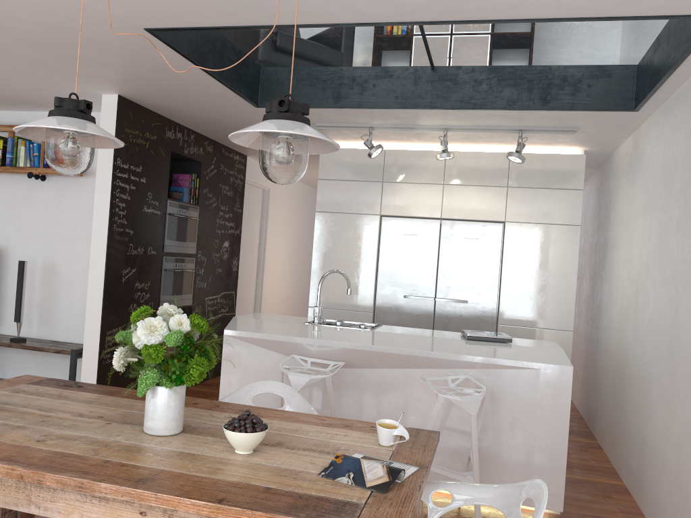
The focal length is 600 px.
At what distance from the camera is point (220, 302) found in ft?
21.4

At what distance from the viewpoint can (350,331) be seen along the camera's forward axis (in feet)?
13.3

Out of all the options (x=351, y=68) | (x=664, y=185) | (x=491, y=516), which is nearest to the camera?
(x=491, y=516)

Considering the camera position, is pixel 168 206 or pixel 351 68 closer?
pixel 351 68

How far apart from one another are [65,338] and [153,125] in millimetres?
2016

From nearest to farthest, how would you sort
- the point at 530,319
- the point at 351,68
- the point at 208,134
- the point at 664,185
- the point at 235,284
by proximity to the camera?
the point at 664,185 → the point at 351,68 → the point at 530,319 → the point at 208,134 → the point at 235,284

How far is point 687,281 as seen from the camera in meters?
3.06

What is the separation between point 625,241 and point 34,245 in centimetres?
498

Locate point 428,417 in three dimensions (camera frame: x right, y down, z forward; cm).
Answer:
(50, 95, 359)

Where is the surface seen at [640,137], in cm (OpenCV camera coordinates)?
(214, -88, 434)

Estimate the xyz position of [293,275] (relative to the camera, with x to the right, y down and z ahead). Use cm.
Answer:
(-78, 25, 887)

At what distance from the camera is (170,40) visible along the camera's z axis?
333cm

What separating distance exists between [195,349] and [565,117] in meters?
3.29

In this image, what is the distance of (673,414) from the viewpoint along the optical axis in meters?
3.14

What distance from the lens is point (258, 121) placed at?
16.7ft

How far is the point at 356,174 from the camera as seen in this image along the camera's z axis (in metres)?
5.65

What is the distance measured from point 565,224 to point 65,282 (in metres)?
4.39

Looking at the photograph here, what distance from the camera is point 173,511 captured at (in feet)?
5.21

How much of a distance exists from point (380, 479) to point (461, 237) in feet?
12.8

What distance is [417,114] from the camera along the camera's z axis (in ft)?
14.7

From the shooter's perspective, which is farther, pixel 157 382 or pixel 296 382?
pixel 296 382

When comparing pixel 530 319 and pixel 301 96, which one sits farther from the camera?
pixel 530 319

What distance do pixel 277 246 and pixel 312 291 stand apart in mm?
2537
